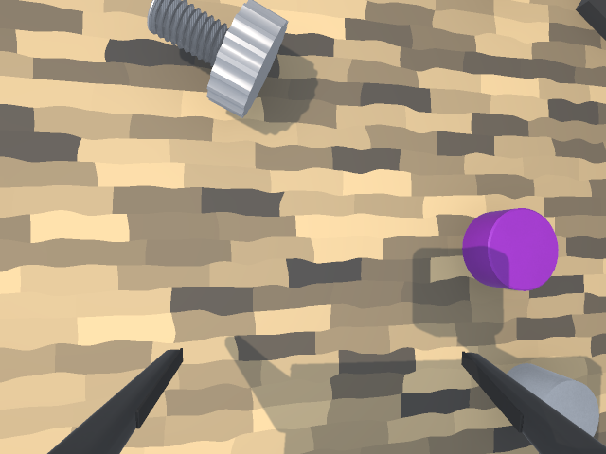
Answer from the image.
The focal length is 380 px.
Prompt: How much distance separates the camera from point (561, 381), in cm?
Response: 19.9

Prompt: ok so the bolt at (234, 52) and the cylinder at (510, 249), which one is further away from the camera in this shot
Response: cylinder

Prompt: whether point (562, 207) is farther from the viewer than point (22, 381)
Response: yep

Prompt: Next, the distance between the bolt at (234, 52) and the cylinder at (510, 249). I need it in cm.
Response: 16.9

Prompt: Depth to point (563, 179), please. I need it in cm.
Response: 24.1

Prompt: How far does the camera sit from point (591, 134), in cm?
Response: 24.8

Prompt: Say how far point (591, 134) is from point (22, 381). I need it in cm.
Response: 35.0

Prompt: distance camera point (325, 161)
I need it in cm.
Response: 20.8

